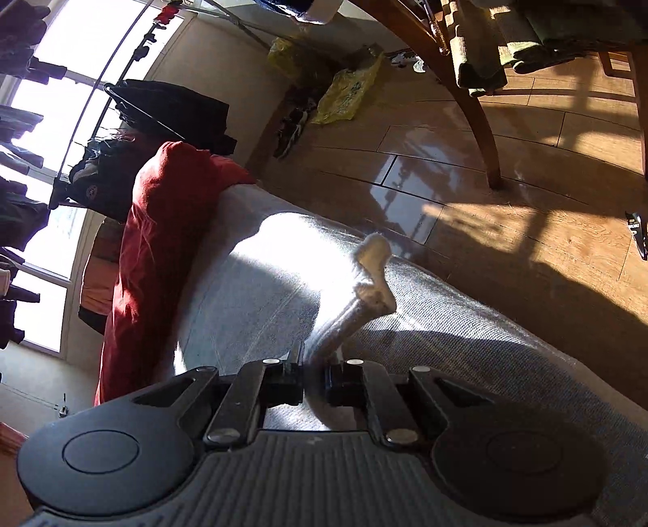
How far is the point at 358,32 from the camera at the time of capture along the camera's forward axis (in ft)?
3.516

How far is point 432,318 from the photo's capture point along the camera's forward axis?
0.556 ft

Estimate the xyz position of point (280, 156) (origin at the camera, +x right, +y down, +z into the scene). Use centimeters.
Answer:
(-20.4, -76.4, 178.1)

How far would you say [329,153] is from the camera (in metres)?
1.368

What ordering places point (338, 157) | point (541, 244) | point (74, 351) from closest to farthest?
point (541, 244), point (338, 157), point (74, 351)

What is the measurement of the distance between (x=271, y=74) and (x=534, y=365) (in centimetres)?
245.1

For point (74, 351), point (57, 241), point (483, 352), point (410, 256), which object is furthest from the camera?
point (74, 351)

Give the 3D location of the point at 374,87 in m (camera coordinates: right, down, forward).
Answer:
(0.299, -0.926, 1.235)

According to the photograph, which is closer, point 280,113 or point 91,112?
point 91,112

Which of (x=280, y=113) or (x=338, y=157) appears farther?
(x=280, y=113)

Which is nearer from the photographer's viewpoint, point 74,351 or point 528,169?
point 528,169

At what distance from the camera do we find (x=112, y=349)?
59.6 centimetres

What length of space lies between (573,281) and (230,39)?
2470 mm

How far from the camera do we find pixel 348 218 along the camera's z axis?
1.115 metres

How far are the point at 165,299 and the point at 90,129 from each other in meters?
1.823

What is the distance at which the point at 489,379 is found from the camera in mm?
127

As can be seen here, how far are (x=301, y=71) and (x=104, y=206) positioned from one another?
1.350 meters

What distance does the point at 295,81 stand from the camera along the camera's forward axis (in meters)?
1.668

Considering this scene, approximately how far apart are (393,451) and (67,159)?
1.894 metres

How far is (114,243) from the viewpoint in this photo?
1.520 metres

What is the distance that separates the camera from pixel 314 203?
52.46 inches

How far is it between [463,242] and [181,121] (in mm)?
1255

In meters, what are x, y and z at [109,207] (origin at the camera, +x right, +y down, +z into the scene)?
(-0.930, -0.324, 1.124)
